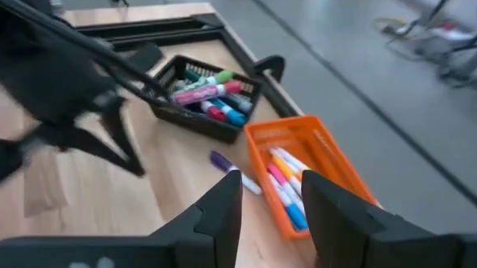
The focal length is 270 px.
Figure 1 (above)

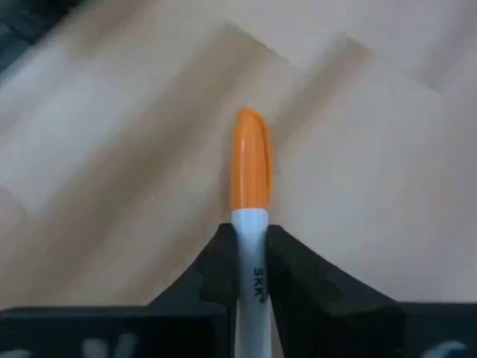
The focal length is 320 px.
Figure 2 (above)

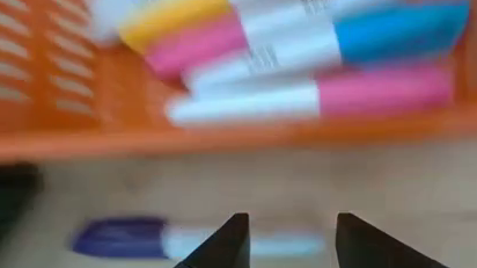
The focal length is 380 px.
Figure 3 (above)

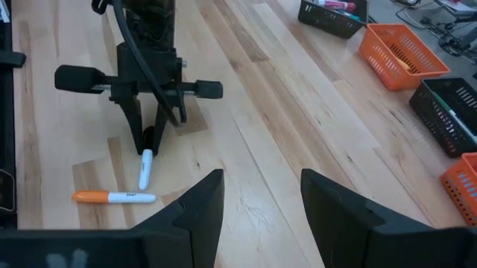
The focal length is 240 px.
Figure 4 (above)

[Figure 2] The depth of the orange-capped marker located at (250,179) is 11 cm.
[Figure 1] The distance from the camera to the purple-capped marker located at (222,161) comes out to 36 cm.
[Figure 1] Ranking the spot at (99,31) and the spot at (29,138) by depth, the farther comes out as the spot at (99,31).
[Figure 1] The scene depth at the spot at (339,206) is 7 cm.
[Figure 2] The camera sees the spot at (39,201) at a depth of 11 cm.
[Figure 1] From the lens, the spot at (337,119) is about 174 cm away.
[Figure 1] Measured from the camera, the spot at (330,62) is 220 cm away.
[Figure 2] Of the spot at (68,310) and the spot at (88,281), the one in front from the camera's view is the spot at (68,310).
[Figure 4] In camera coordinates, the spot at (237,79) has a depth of 42 cm.
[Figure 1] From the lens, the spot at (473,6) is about 301 cm away.
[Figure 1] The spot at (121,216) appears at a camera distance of 30 cm.
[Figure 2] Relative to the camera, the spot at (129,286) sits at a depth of 11 cm.
